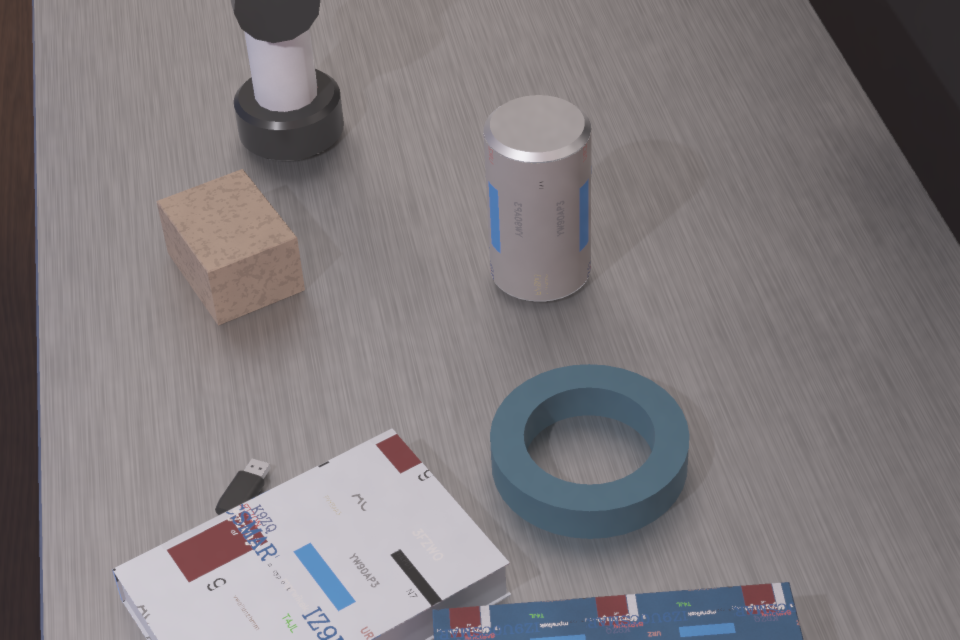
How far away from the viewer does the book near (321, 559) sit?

93.3 cm

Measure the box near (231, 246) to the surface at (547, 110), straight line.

21.9 cm

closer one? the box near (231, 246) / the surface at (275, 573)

the surface at (275, 573)

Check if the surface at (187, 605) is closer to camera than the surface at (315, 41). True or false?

true

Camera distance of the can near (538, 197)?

105.1 cm

